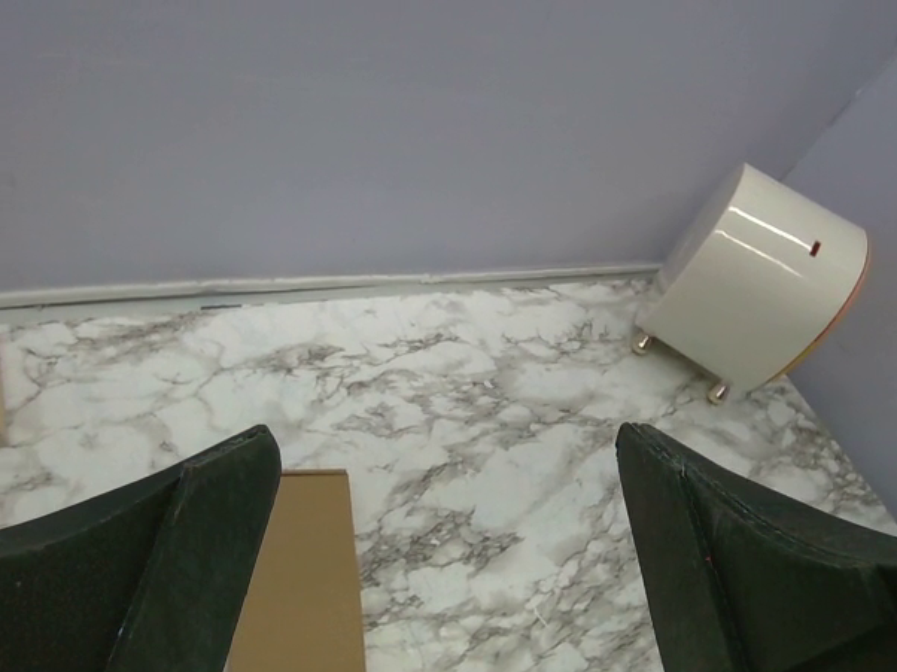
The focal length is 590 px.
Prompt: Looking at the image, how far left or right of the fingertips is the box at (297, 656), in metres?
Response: left: 0.119 metres

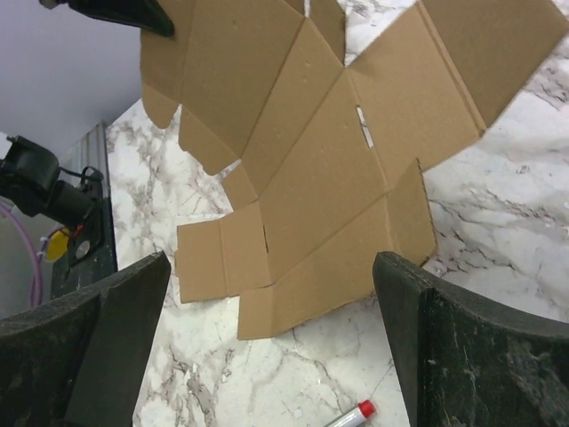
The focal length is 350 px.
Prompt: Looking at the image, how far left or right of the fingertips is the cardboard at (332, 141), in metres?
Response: right: 0.041 metres

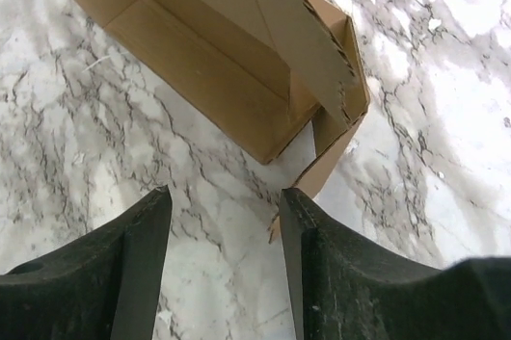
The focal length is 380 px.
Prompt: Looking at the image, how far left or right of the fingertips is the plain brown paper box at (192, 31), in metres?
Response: left: 0.028 metres

